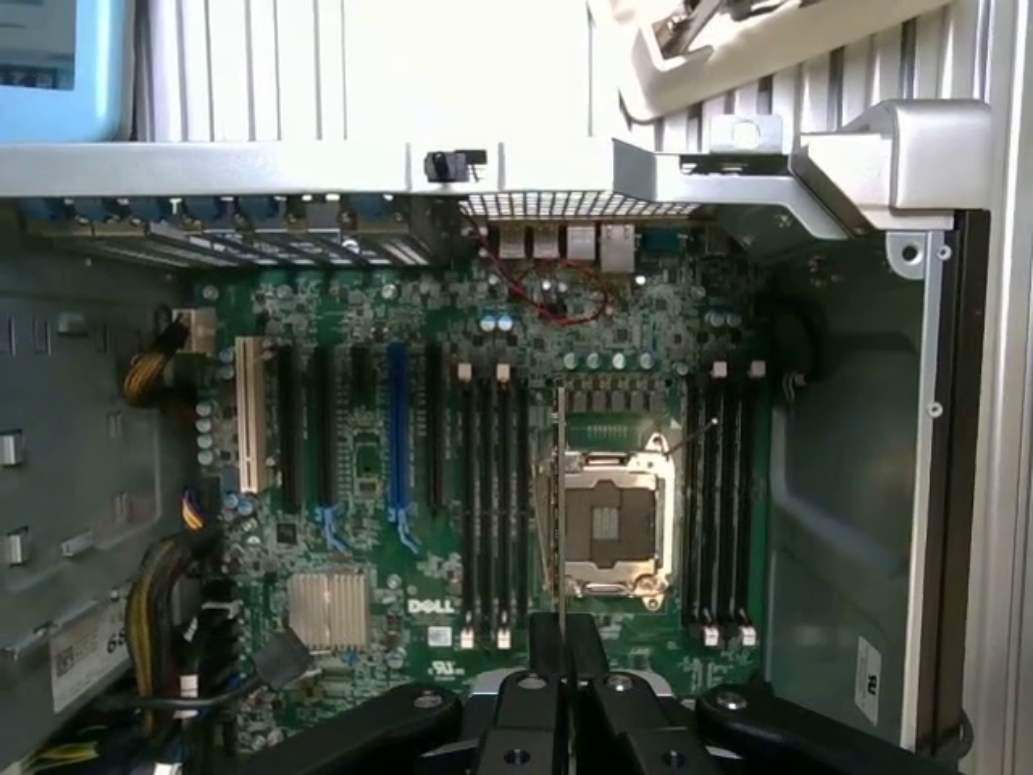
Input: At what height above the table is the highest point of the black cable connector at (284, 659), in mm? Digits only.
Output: 94
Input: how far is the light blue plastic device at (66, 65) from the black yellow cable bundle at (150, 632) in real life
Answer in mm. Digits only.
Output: 295
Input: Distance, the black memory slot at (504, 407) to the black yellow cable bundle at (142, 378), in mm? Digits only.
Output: 179
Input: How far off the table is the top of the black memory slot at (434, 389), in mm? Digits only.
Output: 20
